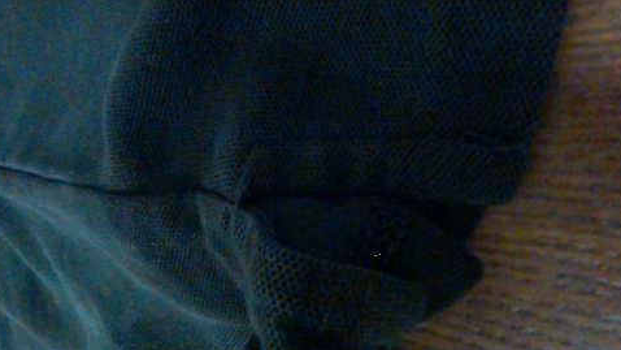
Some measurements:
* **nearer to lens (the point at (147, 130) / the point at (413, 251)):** The point at (413, 251).
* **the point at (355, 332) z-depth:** 3 inches.
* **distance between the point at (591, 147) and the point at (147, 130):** 3 inches.
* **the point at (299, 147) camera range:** 3 inches.
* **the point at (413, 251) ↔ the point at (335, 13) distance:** 2 inches.
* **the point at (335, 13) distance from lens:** 3 inches.
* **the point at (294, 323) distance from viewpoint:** 3 inches.
